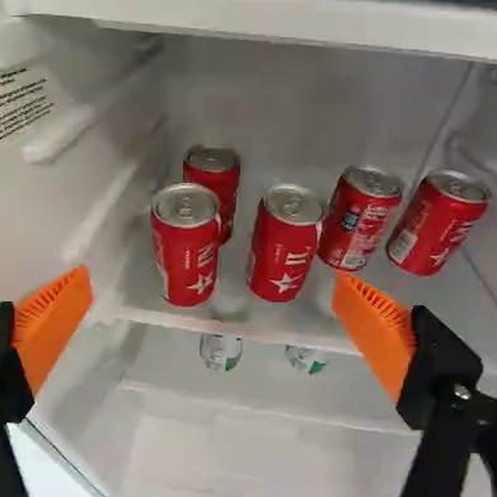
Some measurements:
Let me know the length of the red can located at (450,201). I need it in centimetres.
Around 10.7 cm long.

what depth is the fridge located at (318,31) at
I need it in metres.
Depth: 0.129 m.

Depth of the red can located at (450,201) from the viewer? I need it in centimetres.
Depth: 27.3 cm.

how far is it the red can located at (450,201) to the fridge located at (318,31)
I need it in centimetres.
Just about 23.0 cm.

